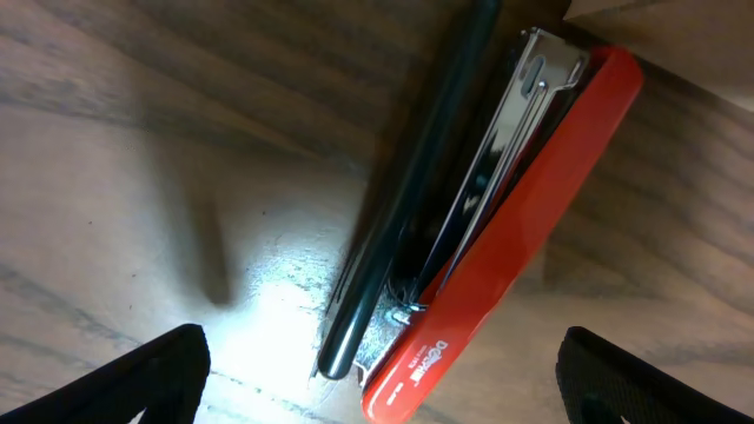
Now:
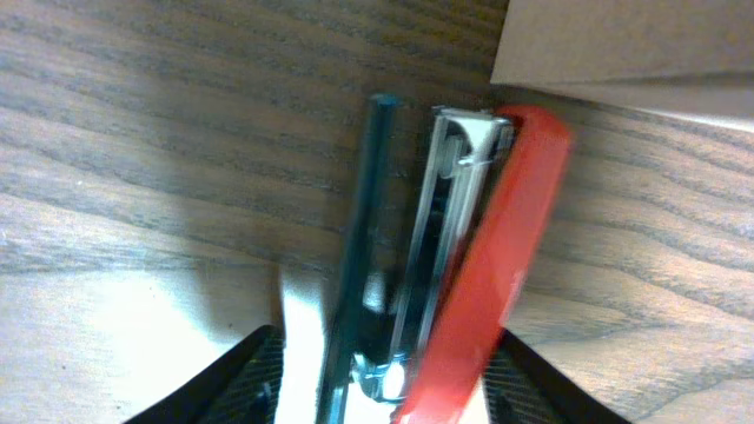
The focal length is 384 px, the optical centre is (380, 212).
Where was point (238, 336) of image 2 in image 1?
[268, 224]
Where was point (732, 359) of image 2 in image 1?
[706, 341]
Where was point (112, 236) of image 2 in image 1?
[171, 97]
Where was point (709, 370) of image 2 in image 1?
[684, 347]
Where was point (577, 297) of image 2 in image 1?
[588, 254]
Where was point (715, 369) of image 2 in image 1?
[689, 347]
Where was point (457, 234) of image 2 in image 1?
[509, 157]
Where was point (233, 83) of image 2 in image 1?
out of view
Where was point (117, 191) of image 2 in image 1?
[187, 51]
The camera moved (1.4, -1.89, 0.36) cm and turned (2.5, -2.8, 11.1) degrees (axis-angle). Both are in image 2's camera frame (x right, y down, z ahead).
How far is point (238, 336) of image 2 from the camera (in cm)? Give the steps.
Match in image 1: (268, 224)
Lens distortion: small
Without the rotation = (268, 224) rotated by (-2.5, 2.8, -11.1) degrees = (294, 260)
Shift in y = 260 - 336 = -76 px
Pixels from centre = 260 - 212 = 48 px
Depth = (focal length * move down - pixels from centre * move ahead) / shift = (384 * (-1.89) - 48 * 0.36) / (-76) = (-725.76 - 17.28) / (-76) = -743.04 / (-76) = 9.8 cm
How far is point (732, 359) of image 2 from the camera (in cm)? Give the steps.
Match in image 1: (706, 341)
Lens distortion: small
Without the rotation = (706, 341) rotated by (-2.5, 2.8, -11.1) degrees = (766, 295)
Shift in y = 295 - 359 = -64 px
Pixels from centre = 295 - 212 = 83 px
Depth = (focal length * move down - pixels from centre * move ahead) / shift = (384 * (-1.89) - 83 * 0.36) / (-64) = (-725.76 - 29.88) / (-64) = -755.64 / (-64) = 11.8 cm
